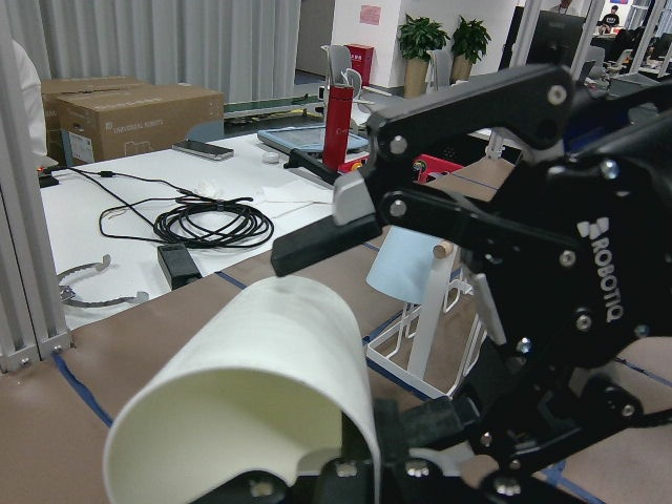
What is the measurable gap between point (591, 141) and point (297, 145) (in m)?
1.274

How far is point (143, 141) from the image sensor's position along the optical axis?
2.801 meters

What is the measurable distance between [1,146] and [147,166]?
864 millimetres

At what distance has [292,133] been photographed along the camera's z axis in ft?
4.921

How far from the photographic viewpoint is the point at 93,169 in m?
1.154

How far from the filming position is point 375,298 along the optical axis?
67.7 centimetres

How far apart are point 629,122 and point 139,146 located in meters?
2.961

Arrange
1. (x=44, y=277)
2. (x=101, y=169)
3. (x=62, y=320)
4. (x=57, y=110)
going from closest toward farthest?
(x=44, y=277)
(x=62, y=320)
(x=101, y=169)
(x=57, y=110)

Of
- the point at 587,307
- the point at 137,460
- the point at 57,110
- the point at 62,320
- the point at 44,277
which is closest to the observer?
the point at 137,460

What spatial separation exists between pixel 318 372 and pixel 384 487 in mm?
34

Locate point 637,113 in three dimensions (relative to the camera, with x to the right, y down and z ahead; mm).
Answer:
(106, -50, 172)

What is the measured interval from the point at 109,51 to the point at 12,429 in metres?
3.516

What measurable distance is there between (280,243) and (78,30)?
3682 mm

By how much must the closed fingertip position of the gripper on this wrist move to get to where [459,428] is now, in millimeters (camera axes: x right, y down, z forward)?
(34, 10, 26)

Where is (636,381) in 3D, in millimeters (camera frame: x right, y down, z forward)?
(358, 153, 583)

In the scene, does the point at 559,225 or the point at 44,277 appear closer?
the point at 559,225

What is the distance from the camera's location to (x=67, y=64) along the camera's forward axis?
3145 millimetres

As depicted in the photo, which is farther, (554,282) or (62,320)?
(62,320)

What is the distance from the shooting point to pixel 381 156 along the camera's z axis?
0.146 metres

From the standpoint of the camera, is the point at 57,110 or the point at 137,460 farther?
the point at 57,110

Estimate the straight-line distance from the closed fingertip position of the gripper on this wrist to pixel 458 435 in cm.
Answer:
4.4

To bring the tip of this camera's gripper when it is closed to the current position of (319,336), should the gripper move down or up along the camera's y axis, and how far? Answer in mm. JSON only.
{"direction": "up", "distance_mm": 33}

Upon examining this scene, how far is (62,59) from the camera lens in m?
3.110

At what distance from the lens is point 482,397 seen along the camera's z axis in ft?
0.620

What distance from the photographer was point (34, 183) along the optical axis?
0.425 m

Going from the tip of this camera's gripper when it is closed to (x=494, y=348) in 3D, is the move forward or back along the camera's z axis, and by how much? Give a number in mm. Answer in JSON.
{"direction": "forward", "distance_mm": 21}

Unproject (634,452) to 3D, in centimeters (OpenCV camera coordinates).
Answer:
(29.7, 19.9, 48.6)
